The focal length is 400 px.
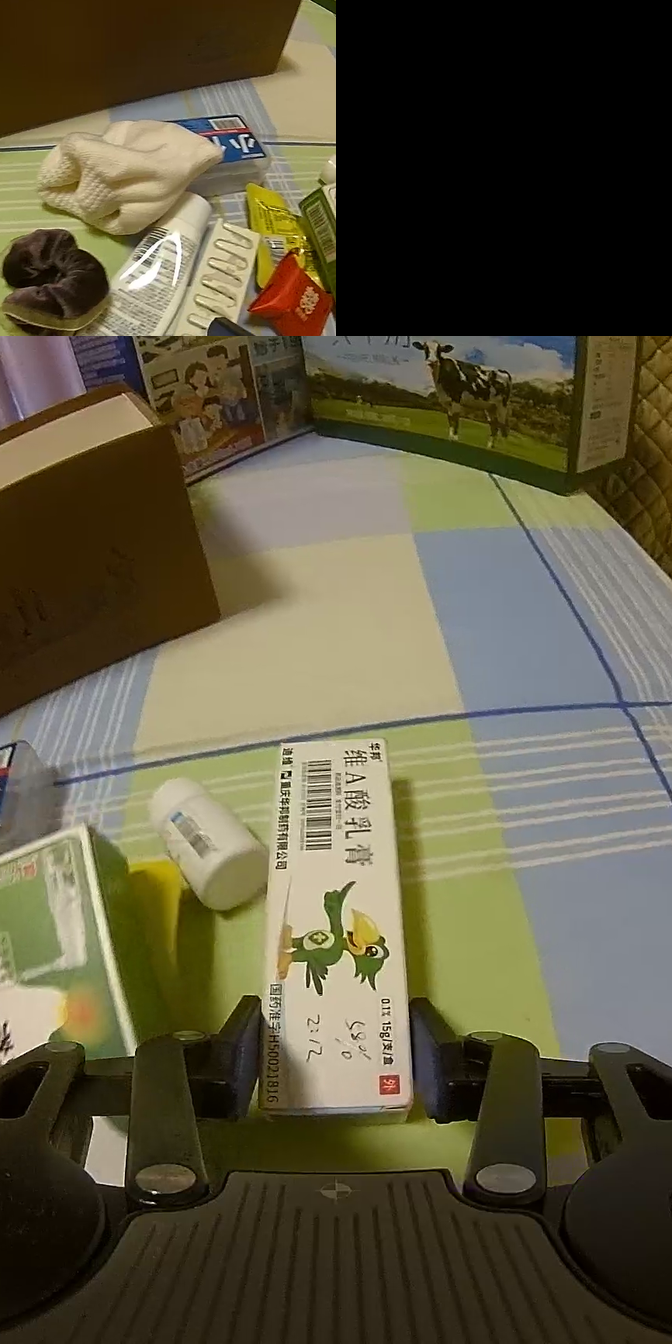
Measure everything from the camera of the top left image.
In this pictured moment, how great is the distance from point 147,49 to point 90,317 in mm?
202

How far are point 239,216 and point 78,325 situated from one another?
145 millimetres

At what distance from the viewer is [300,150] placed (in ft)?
1.125

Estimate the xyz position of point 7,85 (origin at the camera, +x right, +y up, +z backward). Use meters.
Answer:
(-0.107, 0.059, -0.256)

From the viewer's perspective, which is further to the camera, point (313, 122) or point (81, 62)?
point (313, 122)

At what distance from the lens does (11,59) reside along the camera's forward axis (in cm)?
24.3

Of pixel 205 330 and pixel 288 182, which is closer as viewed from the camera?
pixel 205 330

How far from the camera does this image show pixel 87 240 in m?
0.248

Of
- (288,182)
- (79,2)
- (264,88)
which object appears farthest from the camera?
(264,88)

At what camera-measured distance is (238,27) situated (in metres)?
0.332

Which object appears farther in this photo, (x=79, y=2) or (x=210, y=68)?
(x=210, y=68)

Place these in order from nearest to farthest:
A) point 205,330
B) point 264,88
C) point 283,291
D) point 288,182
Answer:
1. point 205,330
2. point 283,291
3. point 288,182
4. point 264,88

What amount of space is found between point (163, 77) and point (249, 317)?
0.201 m

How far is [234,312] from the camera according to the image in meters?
0.188

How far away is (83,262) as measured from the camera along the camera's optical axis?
0.202 metres

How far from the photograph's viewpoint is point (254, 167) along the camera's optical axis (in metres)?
0.286

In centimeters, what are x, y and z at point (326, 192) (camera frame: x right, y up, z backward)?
(10.0, -1.2, -23.7)

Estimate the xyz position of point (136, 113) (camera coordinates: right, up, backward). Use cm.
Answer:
(-2.5, 4.6, -33.2)

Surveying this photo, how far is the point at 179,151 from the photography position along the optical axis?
0.234 metres

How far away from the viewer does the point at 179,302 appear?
0.216 metres

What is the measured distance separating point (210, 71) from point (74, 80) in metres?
0.130

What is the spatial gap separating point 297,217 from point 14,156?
211mm
